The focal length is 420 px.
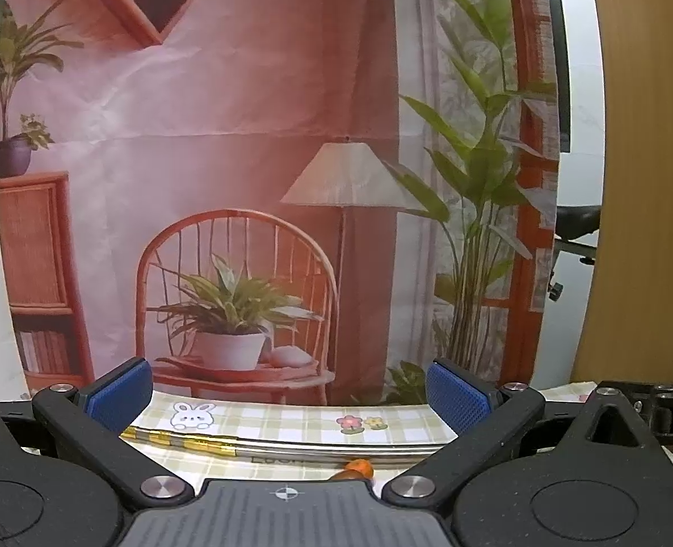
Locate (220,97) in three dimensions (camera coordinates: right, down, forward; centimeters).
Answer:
(-21.0, -32.7, 72.2)

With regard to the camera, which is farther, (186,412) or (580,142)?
(580,142)

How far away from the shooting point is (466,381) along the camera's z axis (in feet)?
0.380

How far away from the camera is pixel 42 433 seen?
7.6 cm

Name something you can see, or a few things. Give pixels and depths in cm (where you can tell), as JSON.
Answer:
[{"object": "printed backdrop", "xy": [272, 133], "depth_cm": 75.3}, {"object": "small orange", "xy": [358, 468]}]

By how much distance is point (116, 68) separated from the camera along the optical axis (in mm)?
673

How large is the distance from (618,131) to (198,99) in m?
0.809

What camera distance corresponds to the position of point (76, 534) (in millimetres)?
43

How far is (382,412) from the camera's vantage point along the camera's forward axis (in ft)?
2.316

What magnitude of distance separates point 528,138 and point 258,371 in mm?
767

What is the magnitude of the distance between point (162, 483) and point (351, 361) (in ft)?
2.812

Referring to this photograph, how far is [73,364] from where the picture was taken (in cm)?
80.3

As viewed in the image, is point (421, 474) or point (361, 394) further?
point (361, 394)

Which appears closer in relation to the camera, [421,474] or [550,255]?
[421,474]

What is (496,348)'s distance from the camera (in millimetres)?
927

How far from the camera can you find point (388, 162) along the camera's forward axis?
79.7 cm

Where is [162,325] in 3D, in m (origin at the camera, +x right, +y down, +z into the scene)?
(-0.356, 0.109, 0.819)

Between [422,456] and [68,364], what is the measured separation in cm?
76.0
